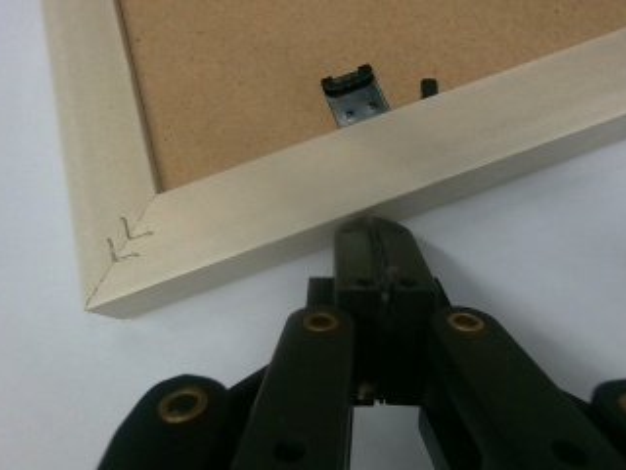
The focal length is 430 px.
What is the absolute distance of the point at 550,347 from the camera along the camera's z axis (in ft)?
0.367

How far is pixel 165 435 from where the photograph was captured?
0.172ft

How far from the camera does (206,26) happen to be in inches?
6.33

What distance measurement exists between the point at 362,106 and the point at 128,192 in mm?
70

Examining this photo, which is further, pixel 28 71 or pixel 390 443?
pixel 28 71

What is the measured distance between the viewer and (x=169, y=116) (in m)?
0.141

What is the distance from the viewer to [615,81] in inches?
3.97

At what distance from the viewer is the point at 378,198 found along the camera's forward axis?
9.9 centimetres

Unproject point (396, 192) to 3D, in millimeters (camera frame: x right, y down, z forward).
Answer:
(19, -10, 99)

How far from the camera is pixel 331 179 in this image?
10.4cm

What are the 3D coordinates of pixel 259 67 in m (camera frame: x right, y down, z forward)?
(-0.018, -0.057, 0.144)

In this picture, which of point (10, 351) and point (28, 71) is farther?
point (28, 71)

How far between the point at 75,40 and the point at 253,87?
7.2cm

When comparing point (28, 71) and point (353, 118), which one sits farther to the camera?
point (28, 71)

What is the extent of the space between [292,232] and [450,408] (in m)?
0.051

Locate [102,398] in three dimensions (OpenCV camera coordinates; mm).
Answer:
(-58, 45, 118)

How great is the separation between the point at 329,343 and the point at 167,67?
12.6 centimetres

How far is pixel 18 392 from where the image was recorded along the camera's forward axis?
0.393 ft

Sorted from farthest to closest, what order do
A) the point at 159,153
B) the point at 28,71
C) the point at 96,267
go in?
1. the point at 28,71
2. the point at 159,153
3. the point at 96,267

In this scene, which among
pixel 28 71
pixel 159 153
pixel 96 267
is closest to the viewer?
pixel 96 267

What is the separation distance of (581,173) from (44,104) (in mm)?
179

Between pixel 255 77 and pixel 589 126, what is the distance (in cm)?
9.9

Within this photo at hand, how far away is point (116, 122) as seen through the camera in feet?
0.440
